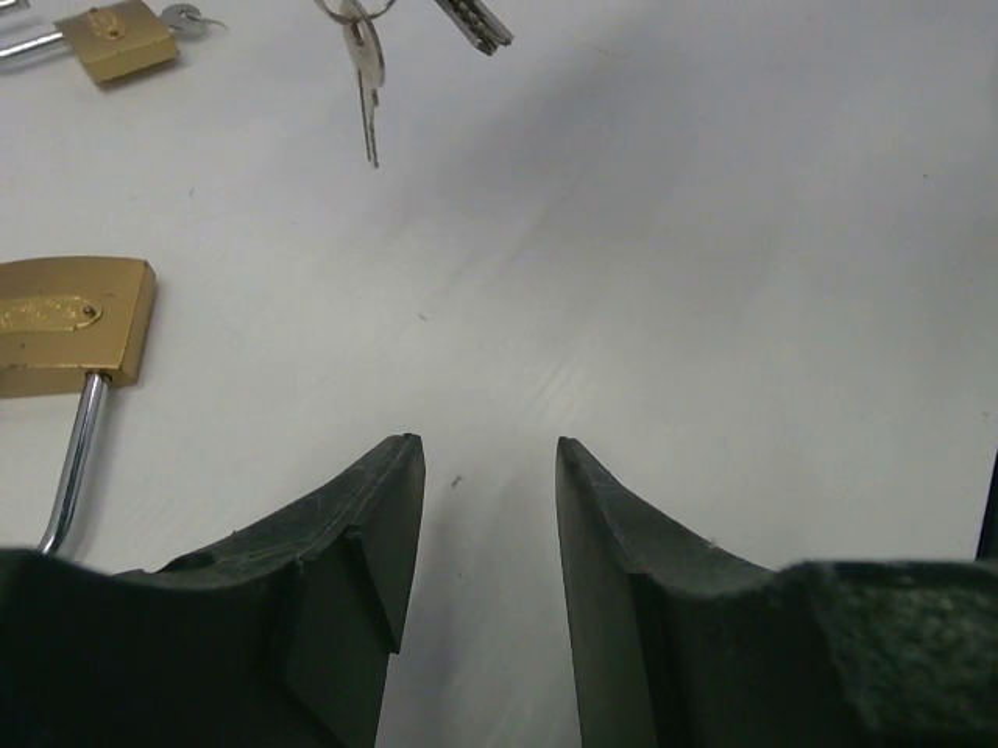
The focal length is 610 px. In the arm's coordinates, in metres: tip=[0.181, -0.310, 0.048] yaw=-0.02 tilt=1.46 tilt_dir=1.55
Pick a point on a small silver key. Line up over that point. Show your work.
Small silver key: at (362, 38)
Spot straight below the gripper: (485, 505)
Gap right in the picture ≈ -0.029 m
Gap up in the picture ≈ 0.062 m
Picture right, in the arm's axes = (cos(yaw), sin(yaw)) = (cos(-0.02), sin(-0.02)) = (1.000, -0.020)
Picture up, in the arm's axes = (-sin(yaw), cos(yaw)) = (0.020, 1.000)
Move = gap right × picture right + gap up × picture up = -0.029 × (1.000, -0.020) + 0.062 × (0.020, 1.000) = (-0.028, 0.063) m
Target = tip + move = (0.181, -0.310) + (-0.028, 0.063) = (0.153, -0.247) m
Length of the move = √((-0.028)² + 0.063²) = 0.069 m
Lined up already (within 0.02 m)? 0.069 ≥ 0.02, so no
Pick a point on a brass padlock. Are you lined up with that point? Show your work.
Brass padlock: at (74, 312)
Spot straight below the gripper: (485, 505)
Gap right in the picture ≈ -0.134 m
Gap up in the picture ≈ 0.054 m
Picture right, in the arm's axes = (cos(yaw), sin(yaw)) = (cos(-0.02), sin(-0.02)) = (1.000, -0.020)
Picture up, in the arm's axes = (-sin(yaw), cos(yaw)) = (0.020, 1.000)
Move = gap right × picture right + gap up × picture up = -0.134 × (1.000, -0.020) + 0.054 × (0.020, 1.000) = (-0.133, 0.057) m
Target = tip + move = (0.181, -0.310) + (-0.133, 0.057) = (0.048, -0.253) m
Length of the move = √((-0.133)² + 0.057²) = 0.145 m
Lined up (within 0.02 m)? 0.145 ≥ 0.02, so no
